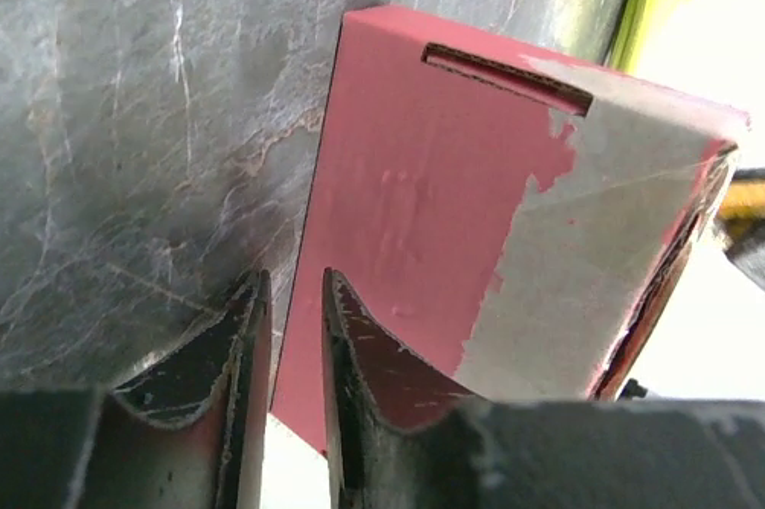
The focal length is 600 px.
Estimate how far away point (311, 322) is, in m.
0.166
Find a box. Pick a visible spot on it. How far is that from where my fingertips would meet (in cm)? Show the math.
Where the fingertips would meet: pixel (292, 285), depth ~ 14.9 cm
Box: pixel (514, 194), depth ~ 11.9 cm
Forward = object depth - fingertip depth = 11.9 - 14.9 = -3.0 cm
Right of the fingertips ~ 4.5 cm
Down from the fingertips ~ -2.2 cm
Total distance = sqrt(forward**2 + right**2 + down**2) = sqrt((-3.0)**2 + 4.5**2 + (-2.2)**2) = 5.8 cm
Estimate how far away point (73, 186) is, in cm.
8.9
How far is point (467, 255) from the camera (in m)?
0.129
